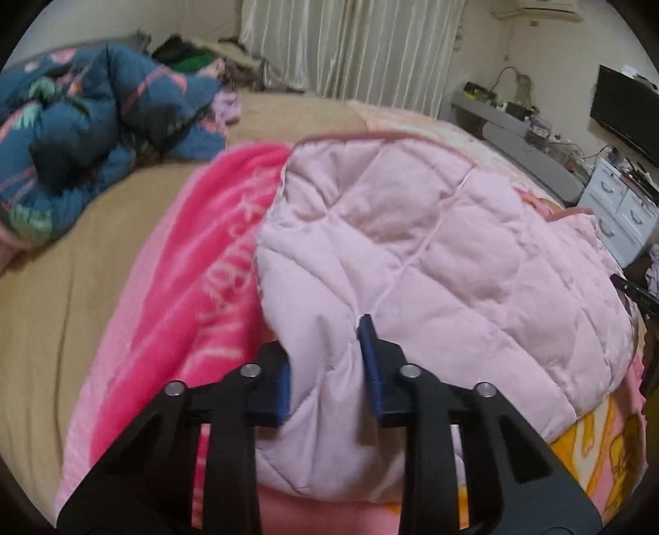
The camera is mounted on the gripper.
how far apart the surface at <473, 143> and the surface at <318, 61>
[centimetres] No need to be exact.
Roughly 171 cm.

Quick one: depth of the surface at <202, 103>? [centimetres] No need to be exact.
Roughly 49 cm.

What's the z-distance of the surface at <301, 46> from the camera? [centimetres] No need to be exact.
Roughly 172 cm.

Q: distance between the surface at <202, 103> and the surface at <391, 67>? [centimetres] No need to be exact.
Roughly 225 cm.

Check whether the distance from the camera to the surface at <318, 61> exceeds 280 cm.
No.

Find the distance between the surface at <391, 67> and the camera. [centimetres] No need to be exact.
Roughly 189 cm.

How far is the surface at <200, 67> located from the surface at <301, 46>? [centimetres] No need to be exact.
Roughly 108 cm.

